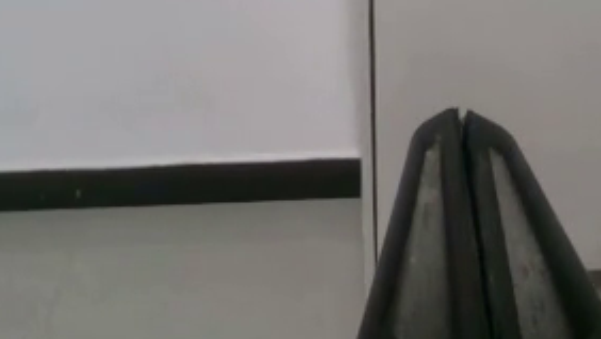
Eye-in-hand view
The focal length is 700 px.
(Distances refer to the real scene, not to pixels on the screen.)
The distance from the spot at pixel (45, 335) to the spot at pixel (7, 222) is 23.2 centimeters.
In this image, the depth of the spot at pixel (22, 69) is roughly 101.9 centimeters.
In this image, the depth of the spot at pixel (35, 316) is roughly 104.5 centimeters.
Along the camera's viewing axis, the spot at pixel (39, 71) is 102.0 centimeters out.
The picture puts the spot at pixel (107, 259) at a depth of 110.2 centimeters.
